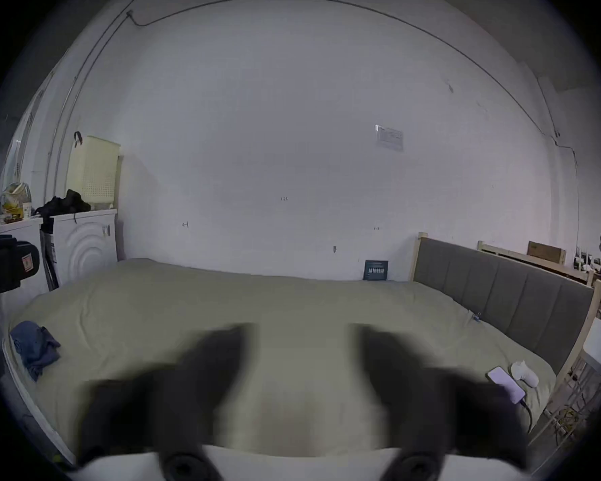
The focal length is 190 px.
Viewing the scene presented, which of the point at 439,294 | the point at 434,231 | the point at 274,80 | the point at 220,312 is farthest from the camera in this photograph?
the point at 434,231

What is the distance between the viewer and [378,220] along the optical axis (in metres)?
1.190

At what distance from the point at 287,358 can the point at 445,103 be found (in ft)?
6.873

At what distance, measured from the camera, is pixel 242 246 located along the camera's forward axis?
117.1cm

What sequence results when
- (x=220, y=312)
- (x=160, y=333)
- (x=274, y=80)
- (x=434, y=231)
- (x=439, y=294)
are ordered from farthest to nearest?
1. (x=434, y=231)
2. (x=274, y=80)
3. (x=439, y=294)
4. (x=220, y=312)
5. (x=160, y=333)

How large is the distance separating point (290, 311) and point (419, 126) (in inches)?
59.94

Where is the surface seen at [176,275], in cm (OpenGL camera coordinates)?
(-70.3, -19.8, -93.0)

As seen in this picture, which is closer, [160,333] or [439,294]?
[160,333]

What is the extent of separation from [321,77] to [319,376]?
1.620 m

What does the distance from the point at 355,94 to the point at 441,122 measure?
77.9cm

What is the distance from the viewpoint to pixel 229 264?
118.3cm

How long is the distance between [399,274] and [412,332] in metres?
0.755

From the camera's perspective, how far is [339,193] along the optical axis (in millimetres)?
1155

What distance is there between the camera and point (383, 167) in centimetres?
114.2

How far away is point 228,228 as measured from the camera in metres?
1.152

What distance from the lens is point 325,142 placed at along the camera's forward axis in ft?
3.625

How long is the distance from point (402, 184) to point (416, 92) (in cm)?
85.6

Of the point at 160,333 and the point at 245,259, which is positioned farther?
the point at 245,259

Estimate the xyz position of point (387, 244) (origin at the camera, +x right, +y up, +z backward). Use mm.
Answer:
(589, -26, -1217)

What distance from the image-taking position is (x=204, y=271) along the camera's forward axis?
1083 mm

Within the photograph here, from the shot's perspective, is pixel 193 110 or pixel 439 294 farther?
pixel 193 110

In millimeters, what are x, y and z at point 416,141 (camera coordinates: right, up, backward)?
(844, 727, -1122)

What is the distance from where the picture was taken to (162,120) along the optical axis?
3.313 ft
